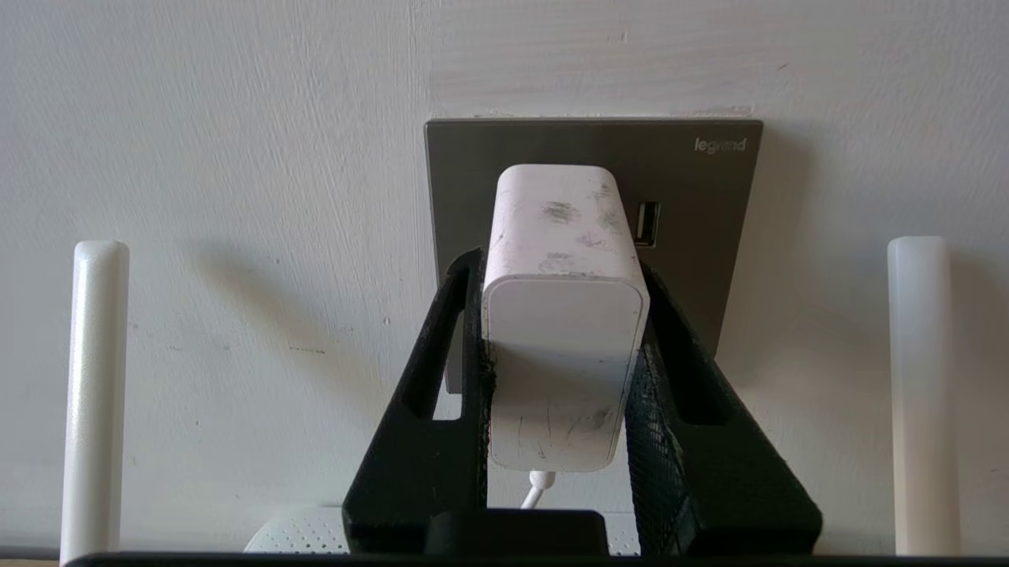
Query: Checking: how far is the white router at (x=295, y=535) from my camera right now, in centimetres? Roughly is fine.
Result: 19 cm
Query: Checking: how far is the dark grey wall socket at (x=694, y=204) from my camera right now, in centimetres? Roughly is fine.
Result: 13 cm
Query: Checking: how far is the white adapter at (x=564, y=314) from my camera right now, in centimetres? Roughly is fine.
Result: 9 cm
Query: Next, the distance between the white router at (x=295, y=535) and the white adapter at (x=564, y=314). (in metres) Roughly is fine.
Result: 0.16 m
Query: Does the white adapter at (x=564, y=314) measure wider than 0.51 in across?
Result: Yes
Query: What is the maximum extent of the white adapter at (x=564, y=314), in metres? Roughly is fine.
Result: 0.07 m
